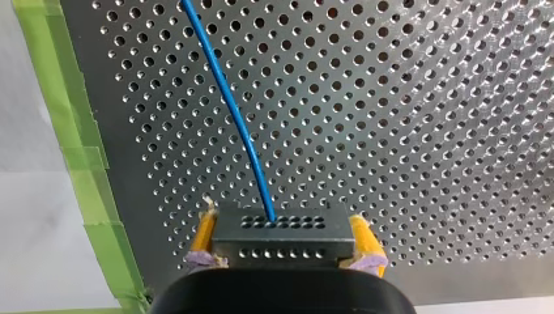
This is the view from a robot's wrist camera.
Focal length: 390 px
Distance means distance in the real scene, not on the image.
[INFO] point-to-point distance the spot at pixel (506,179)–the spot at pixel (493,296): 157mm
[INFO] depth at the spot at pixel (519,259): 433mm
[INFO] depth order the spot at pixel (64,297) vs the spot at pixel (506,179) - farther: The spot at pixel (64,297)
